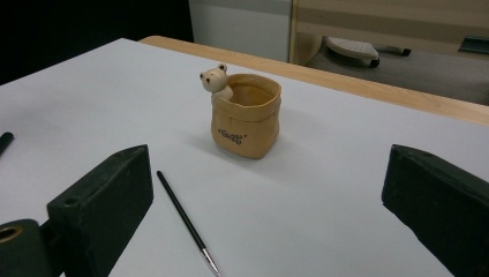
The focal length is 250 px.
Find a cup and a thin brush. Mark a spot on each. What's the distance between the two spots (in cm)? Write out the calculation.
Cup: at (247, 118), depth ≈ 26.0 cm
Thin brush: at (185, 219), depth ≈ 24.1 cm
Offset across the image ≈ 11.6 cm
Depth offset = 26.0 - 24.1 = 1.9 cm
Straight-line distance = √(offset across the image² + depth offset²) = √(11.6² + 1.9²) = 11.8 cm
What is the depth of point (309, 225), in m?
0.234
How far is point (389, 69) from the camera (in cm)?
171.0
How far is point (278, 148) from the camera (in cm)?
31.5
